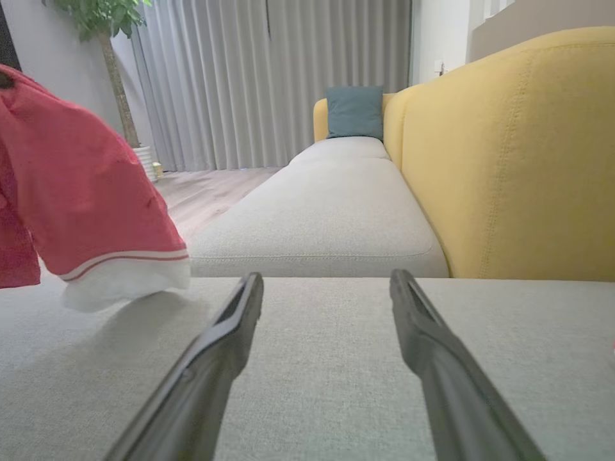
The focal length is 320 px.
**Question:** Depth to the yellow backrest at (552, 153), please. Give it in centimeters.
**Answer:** Roughly 41.8 centimeters from the viewpoint.

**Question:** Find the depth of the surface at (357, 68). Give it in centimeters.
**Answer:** About 340.8 centimeters from the camera.

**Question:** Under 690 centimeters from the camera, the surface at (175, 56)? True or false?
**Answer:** true

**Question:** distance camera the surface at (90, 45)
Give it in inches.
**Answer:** The surface at (90, 45) sits about 124.5 inches away.

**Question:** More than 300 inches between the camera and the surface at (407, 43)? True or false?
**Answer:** false

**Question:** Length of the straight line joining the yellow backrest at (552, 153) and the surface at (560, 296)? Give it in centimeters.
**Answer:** approx 20.0 centimeters

